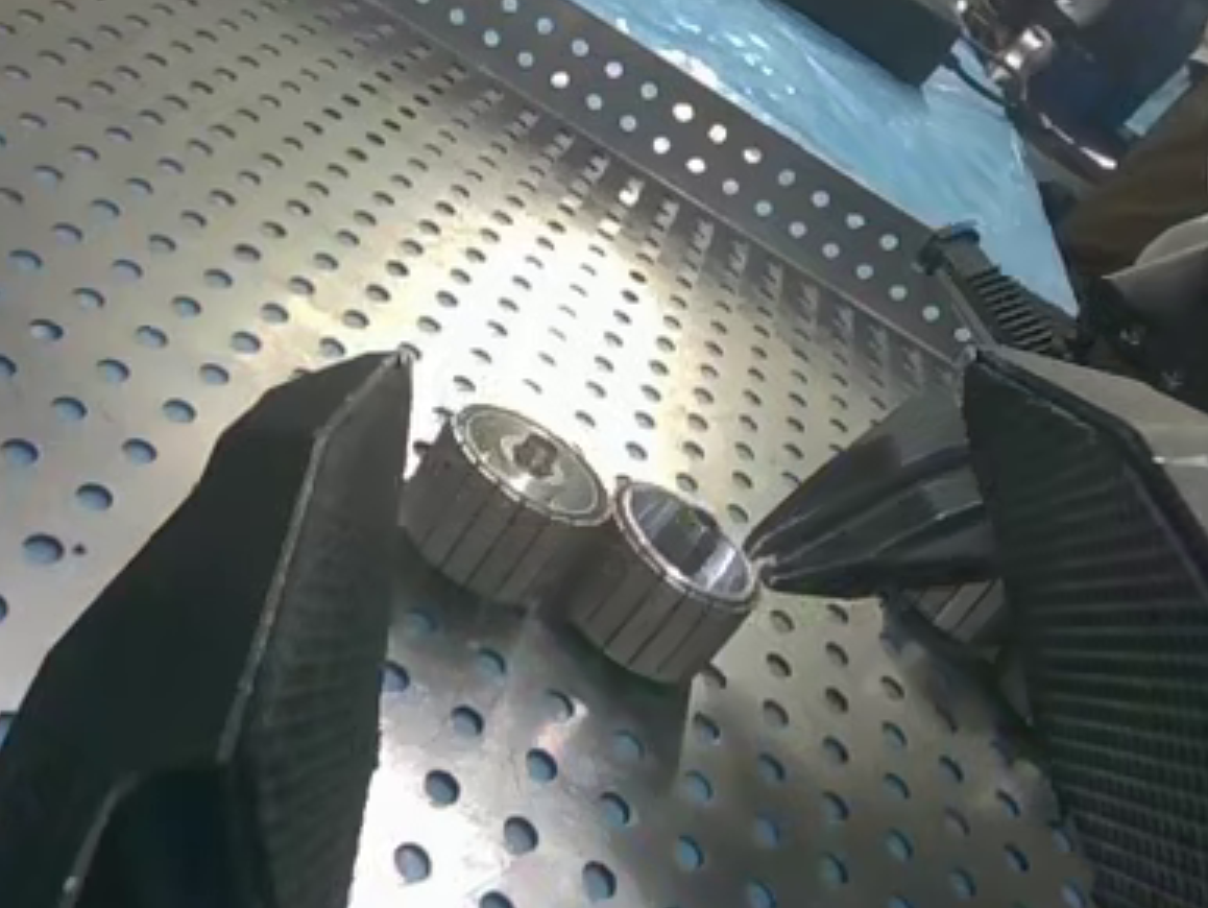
Prompt: What would you say the width of the metal roller located at (505,496) is?
Response: 1.3 in.

